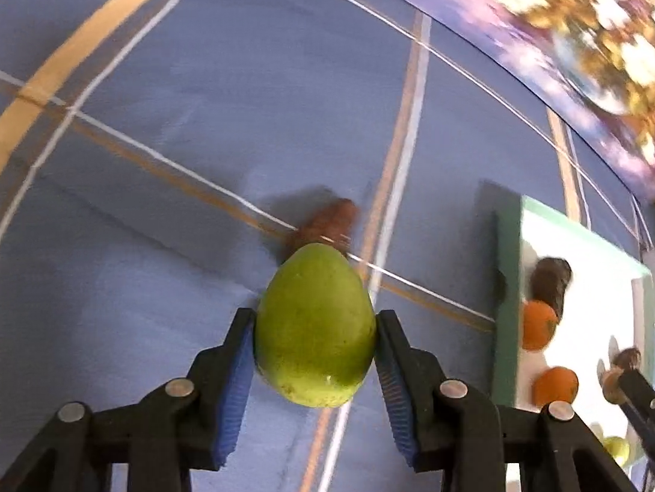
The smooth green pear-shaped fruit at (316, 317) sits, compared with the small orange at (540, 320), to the left in the photo.
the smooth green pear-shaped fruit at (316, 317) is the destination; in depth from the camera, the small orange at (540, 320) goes closer
